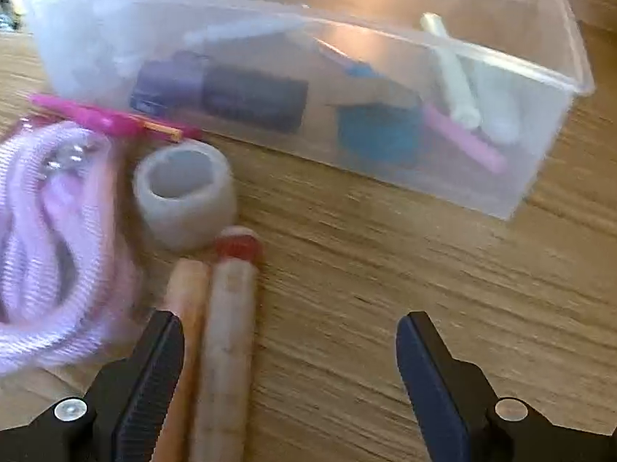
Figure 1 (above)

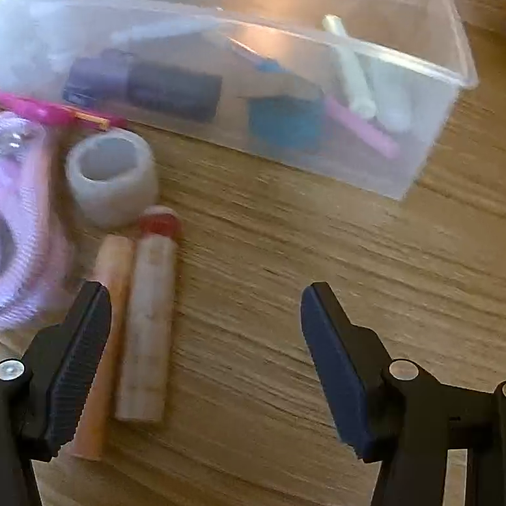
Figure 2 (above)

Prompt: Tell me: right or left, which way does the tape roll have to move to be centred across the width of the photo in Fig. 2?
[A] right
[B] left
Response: [A] right

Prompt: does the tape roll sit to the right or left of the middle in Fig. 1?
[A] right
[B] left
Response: [B] left

